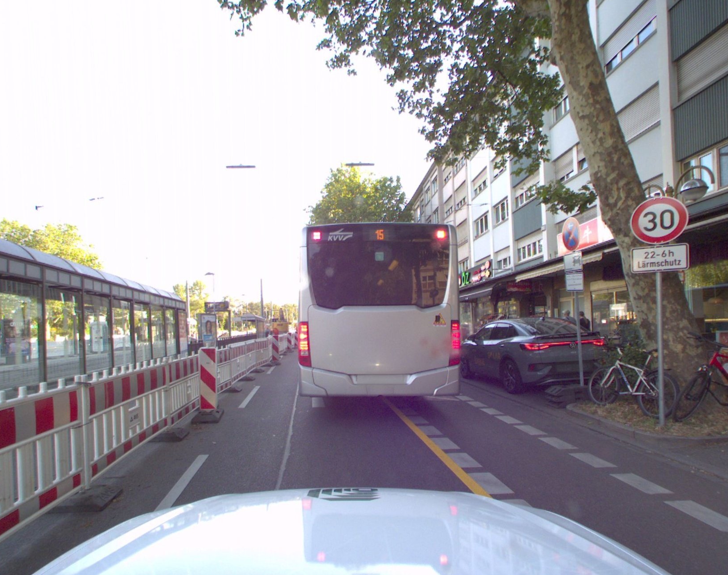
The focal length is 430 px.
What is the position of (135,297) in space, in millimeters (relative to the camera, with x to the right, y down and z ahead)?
(-6258, 275, 11406)

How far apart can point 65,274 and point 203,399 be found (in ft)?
12.4

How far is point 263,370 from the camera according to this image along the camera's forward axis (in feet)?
47.4

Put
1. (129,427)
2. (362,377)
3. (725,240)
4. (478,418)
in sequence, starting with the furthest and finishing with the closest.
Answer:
(725,240) → (478,418) → (362,377) → (129,427)

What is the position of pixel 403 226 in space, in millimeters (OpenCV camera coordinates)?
(592, -920, 6848)

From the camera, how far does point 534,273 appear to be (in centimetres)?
1738

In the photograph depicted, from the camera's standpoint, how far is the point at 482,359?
1073 centimetres

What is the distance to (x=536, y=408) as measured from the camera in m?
7.87

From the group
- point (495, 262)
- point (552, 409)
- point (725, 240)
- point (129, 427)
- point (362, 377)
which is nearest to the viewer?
point (129, 427)

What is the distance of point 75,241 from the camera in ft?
203

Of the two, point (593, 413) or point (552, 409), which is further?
point (552, 409)

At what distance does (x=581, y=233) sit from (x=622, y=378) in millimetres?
2423

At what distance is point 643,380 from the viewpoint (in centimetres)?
637

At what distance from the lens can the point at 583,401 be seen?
757cm

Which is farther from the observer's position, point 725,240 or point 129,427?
point 725,240

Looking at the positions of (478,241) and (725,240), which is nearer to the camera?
(725,240)

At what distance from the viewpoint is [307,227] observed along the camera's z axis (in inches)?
267

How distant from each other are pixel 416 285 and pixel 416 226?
89 cm

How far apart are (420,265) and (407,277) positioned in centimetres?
28

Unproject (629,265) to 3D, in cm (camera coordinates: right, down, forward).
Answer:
(352, -27, 604)

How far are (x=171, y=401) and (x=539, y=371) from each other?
6.84 metres

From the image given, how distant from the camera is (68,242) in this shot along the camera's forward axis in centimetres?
6108

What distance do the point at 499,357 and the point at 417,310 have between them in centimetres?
406
